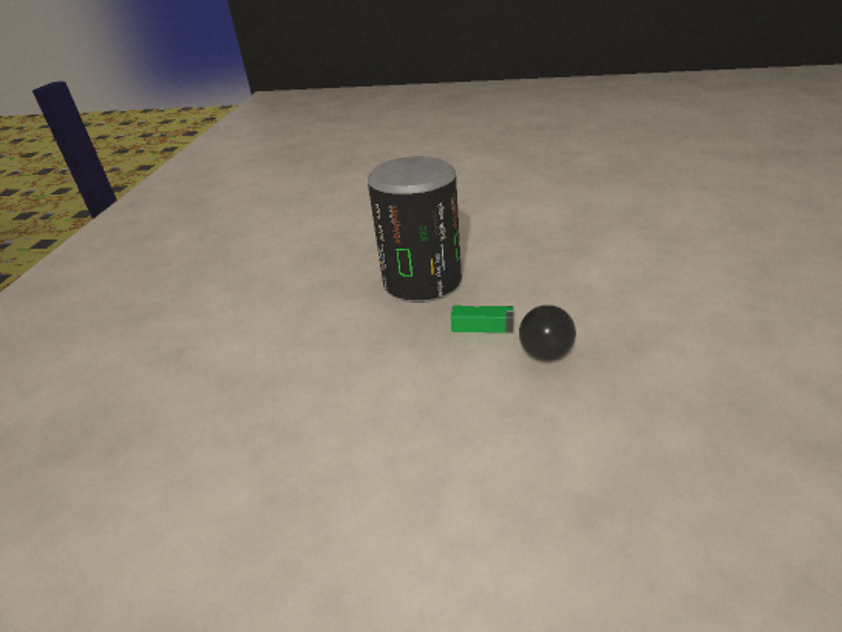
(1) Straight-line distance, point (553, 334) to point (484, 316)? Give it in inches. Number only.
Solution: 2.9
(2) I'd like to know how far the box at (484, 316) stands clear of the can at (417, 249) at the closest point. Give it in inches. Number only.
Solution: 1.3
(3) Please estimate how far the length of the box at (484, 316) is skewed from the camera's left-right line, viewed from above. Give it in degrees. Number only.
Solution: 9
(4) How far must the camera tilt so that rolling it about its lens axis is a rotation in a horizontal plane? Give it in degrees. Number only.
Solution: 55
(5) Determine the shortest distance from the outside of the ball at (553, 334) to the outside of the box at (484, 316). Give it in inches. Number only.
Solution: 0.7
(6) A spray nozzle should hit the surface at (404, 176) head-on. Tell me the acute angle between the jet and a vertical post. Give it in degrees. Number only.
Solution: 0
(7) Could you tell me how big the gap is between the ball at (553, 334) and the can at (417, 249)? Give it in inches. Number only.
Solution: 3.7
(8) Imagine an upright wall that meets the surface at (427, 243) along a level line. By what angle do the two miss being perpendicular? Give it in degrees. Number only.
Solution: 90
